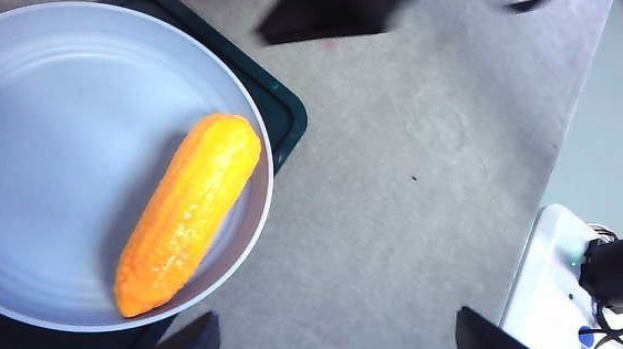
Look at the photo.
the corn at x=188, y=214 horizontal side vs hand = left
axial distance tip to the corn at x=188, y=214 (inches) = 6.5
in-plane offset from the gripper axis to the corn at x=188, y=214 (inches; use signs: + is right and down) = -3.5, 1.5
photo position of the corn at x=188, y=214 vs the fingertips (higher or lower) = higher
